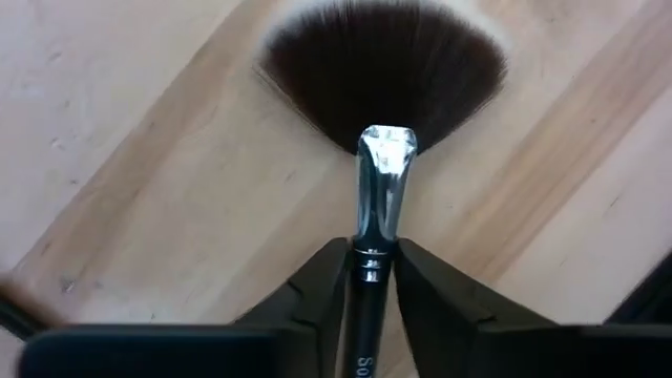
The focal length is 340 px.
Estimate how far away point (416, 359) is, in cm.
8.6
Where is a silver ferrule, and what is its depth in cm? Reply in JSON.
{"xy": [389, 145], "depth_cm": 8.4}
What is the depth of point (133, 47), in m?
0.075
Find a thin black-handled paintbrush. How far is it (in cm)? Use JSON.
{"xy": [395, 63], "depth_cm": 8.8}
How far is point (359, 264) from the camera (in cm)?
9.2
